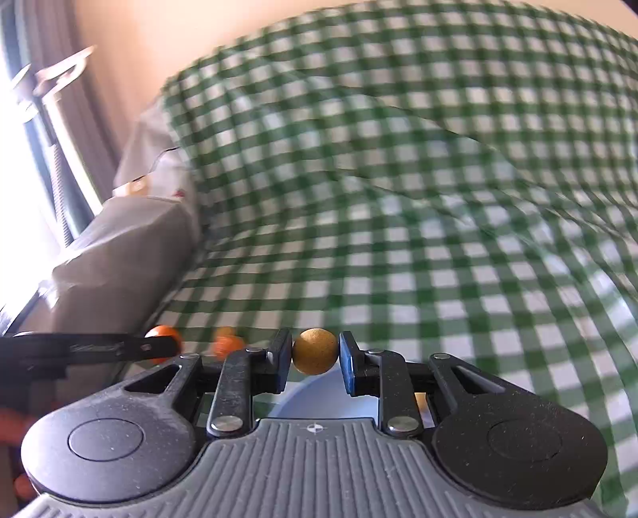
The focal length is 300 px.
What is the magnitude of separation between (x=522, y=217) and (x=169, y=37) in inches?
38.89

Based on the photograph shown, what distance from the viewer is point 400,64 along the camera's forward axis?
1.491 ft

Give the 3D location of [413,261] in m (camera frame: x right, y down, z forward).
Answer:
(0.145, -0.008, 0.426)

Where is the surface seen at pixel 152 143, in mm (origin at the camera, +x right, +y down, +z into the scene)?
(-411, -310, 623)

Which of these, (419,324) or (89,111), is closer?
(419,324)

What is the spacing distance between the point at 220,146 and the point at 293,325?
43.2 cm

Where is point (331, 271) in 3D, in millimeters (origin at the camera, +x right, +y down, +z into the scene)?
(23, 6, 454)

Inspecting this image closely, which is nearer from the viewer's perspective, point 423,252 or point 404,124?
point 423,252

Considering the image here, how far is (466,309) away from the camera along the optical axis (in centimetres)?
33.4

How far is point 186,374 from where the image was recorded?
0.252 ft

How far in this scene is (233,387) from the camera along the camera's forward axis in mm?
72

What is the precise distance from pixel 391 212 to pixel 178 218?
38.3cm

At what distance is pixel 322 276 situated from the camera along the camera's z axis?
450 millimetres

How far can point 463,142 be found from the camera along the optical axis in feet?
1.53

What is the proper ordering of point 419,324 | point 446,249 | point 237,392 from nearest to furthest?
1. point 237,392
2. point 419,324
3. point 446,249

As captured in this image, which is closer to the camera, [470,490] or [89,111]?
[470,490]

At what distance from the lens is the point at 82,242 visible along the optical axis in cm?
39.5

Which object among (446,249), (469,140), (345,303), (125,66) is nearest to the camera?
(345,303)

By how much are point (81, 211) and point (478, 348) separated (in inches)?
40.83

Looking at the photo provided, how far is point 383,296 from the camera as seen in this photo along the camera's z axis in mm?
389

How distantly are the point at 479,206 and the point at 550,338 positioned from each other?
25.5 centimetres

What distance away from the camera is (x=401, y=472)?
0.140 feet

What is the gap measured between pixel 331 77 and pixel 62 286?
57.9cm
